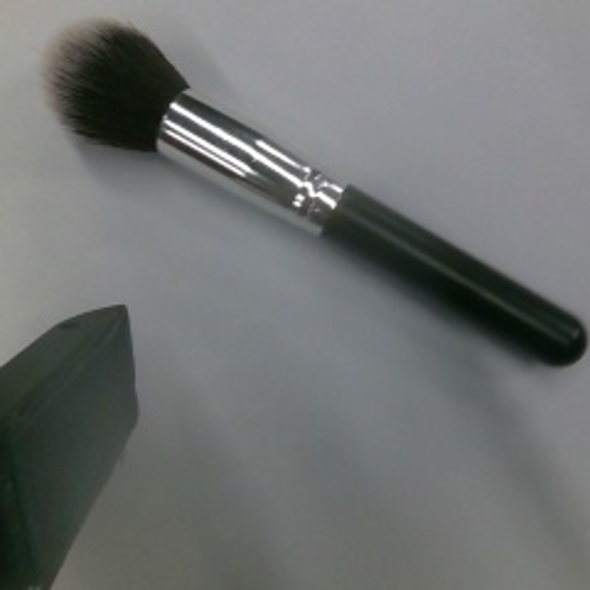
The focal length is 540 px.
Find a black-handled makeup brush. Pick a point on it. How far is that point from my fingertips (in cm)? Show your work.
Where the fingertips would meet: at (363, 325), depth ~ 11.2 cm
Black-handled makeup brush: at (124, 104), depth ~ 13.6 cm
Forward = object depth - fingertip depth = 13.6 - 11.2 = 2.4 cm
Right of the fingertips ~ -5.9 cm
Down from the fingertips ~ -5.5 cm
Distance = sqrt(forward**2 + right**2 + down**2) = sqrt(2.4**2 + (-5.9)**2 + (-5.5)**2) = 8.4 cm
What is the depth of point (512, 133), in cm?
15.8
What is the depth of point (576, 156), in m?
0.16
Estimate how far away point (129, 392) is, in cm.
9.5
